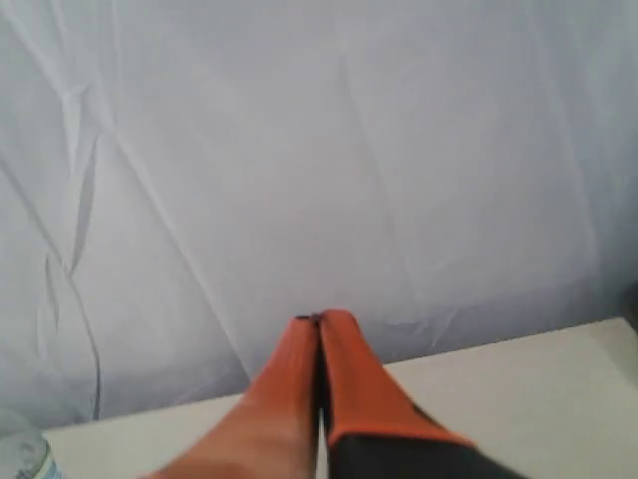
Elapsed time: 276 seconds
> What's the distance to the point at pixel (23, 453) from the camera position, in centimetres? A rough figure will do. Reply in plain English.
Depth: 42 centimeters.
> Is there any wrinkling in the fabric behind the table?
Yes, the fabric has visible creases.
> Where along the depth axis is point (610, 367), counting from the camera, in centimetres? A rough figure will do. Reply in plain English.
It's 51 centimeters away.
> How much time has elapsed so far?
276 seconds have elapsed.
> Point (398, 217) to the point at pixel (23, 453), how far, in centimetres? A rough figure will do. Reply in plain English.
Approximately 42 centimeters.
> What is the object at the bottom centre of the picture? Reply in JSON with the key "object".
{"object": "orange and black gripper"}
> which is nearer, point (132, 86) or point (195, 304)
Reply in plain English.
Point (132, 86), I think.
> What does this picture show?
A gripper with orange fingers points toward a pale tabletop in front of a hanging white sheet, with part of a clear, rounded object at the lower left.
